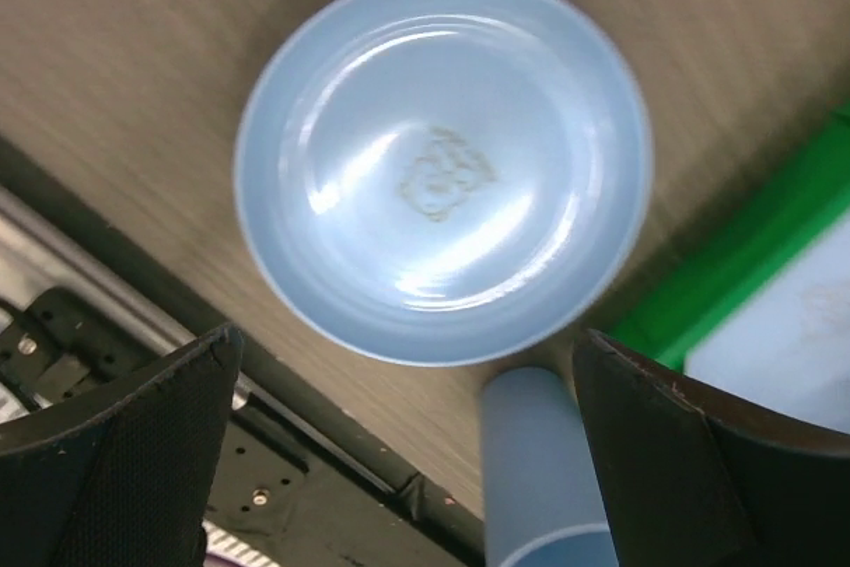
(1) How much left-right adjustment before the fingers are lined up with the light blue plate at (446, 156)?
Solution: right by 16 mm
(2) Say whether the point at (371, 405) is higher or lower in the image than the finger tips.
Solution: lower
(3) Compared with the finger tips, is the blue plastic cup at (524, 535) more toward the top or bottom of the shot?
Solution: bottom
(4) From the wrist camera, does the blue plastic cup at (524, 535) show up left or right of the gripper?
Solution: right
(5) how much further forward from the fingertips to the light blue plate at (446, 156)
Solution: 146 mm
